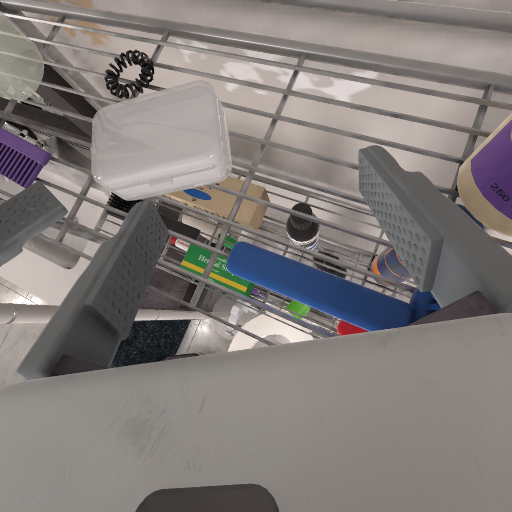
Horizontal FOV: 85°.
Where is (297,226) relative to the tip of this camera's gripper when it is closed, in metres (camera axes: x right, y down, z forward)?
(0.052, -0.005, 0.193)

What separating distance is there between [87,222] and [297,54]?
3.408ft

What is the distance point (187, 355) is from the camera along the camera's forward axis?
1.423m

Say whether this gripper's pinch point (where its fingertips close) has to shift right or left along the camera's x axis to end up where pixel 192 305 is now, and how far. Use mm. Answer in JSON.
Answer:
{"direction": "left", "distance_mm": 42}

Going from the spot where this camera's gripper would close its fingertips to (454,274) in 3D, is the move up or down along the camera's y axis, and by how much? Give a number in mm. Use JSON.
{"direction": "down", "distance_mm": 36}

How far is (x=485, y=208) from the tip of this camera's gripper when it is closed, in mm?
124

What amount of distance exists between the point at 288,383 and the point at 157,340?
1.795 m

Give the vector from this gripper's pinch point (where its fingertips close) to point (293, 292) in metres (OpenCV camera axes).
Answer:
(0.022, 0.052, 0.013)

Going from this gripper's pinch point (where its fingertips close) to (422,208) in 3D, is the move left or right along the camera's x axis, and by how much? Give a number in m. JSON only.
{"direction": "right", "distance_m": 0.052}

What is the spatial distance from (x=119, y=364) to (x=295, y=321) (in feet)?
6.039

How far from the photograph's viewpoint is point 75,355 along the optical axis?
0.086 m

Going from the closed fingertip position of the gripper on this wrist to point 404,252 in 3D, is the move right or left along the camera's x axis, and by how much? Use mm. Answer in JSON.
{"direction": "right", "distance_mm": 52}

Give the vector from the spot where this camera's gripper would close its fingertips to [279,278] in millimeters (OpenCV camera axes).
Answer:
(15, 44, 16)

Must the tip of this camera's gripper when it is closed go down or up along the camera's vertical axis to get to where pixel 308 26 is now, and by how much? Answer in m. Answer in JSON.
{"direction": "up", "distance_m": 0.157}

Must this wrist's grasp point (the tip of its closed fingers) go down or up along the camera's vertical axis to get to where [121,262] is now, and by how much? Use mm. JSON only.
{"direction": "down", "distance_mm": 34}

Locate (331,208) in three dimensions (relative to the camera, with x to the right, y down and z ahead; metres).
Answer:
(0.154, -0.097, 0.563)

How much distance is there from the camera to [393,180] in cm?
10.1

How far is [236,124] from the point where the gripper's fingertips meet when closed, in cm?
31.4

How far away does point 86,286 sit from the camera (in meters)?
0.098

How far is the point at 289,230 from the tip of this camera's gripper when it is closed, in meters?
0.221
